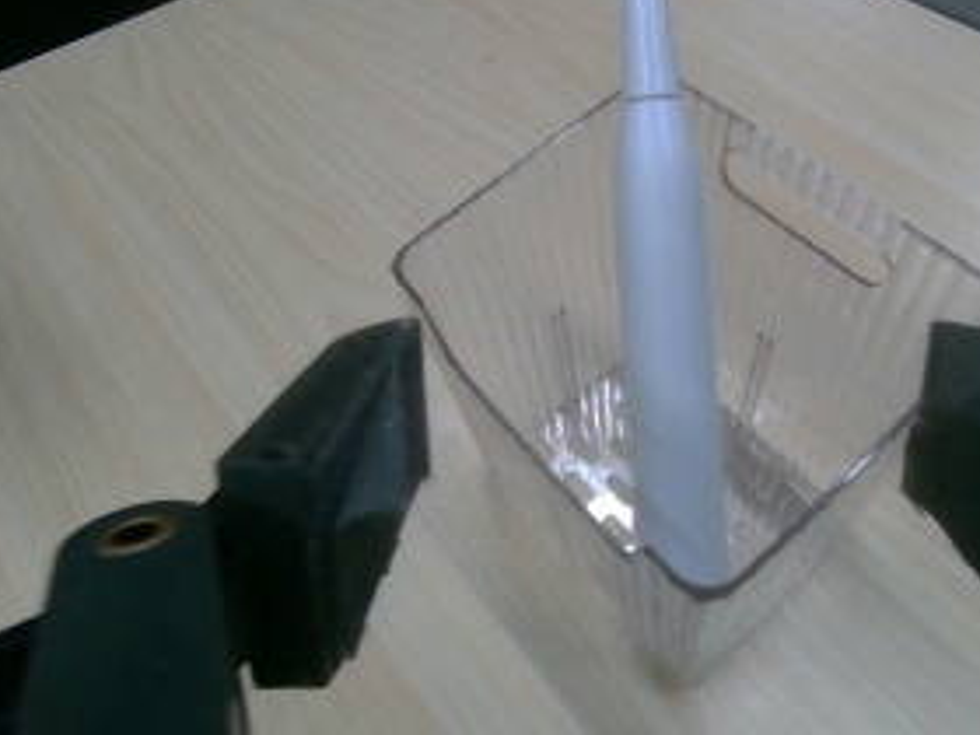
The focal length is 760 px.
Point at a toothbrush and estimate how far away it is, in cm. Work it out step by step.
Location: (666, 299)
Endpoints: (616, 245), (703, 239)
Apparent span = sqrt((703 - 616)**2 + (245 - 239)**2) = 87 px
Real span ~ 2.2 cm
Distance from the camera = focal length * real span / apparent span = 760 * 2.2 / 87 = 19.2 cm
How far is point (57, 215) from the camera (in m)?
0.346
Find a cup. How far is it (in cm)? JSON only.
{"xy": [841, 271], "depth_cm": 18.9}
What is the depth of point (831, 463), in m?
0.247
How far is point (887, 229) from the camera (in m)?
0.170
